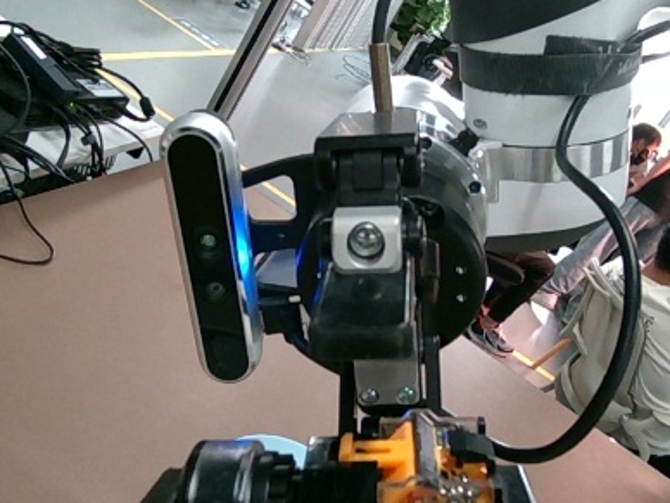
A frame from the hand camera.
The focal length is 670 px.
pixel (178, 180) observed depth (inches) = 9
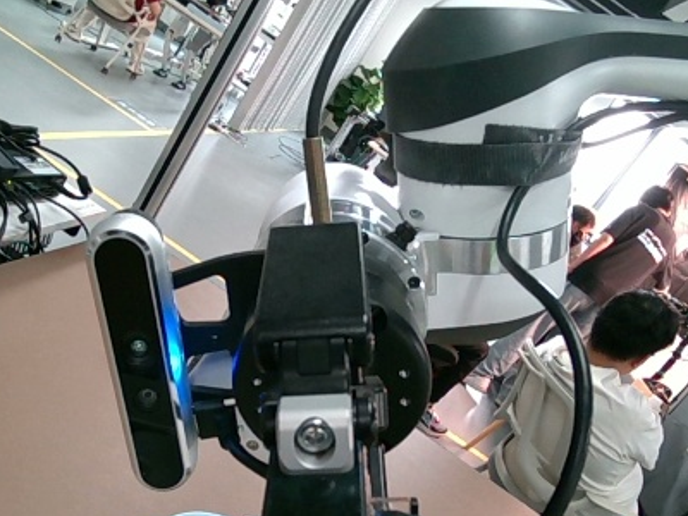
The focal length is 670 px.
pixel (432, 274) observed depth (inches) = 15
